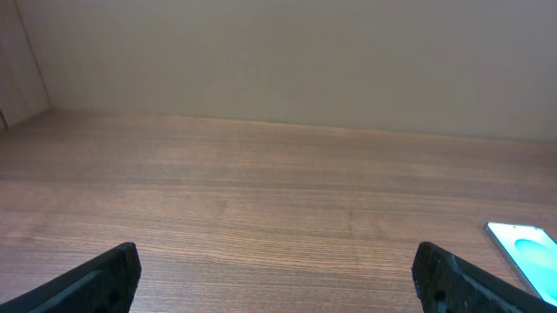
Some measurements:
The off-center distance of the phone from the gripper centerline is 30.1 cm to the right.
In the pointing direction, the distance still to close between the jaws and the phone is 18.6 cm.
